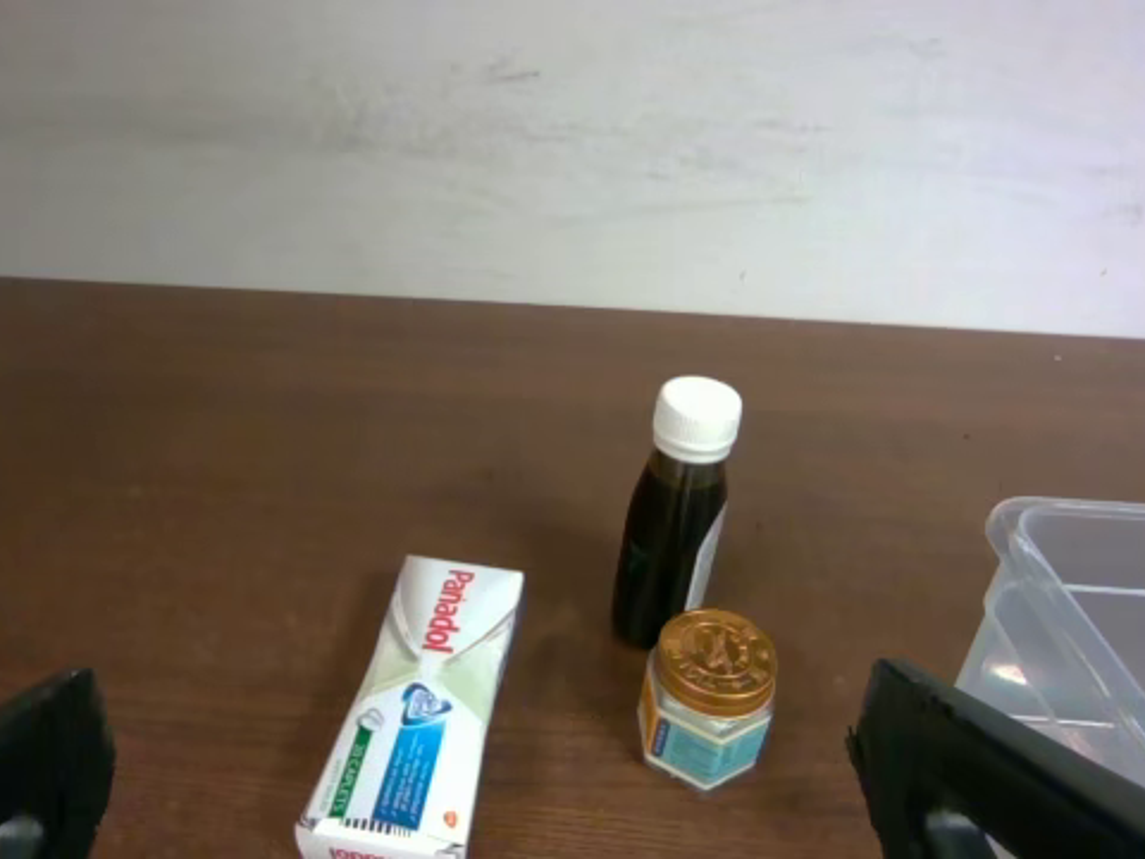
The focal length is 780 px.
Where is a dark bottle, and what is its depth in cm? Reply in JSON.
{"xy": [671, 535], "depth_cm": 29.6}
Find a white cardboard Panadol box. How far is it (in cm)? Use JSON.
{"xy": [390, 802], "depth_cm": 23.5}
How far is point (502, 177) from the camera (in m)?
0.585
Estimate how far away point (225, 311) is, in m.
0.617
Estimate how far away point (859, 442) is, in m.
0.472
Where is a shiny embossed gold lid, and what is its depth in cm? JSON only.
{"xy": [714, 657], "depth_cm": 26.2}
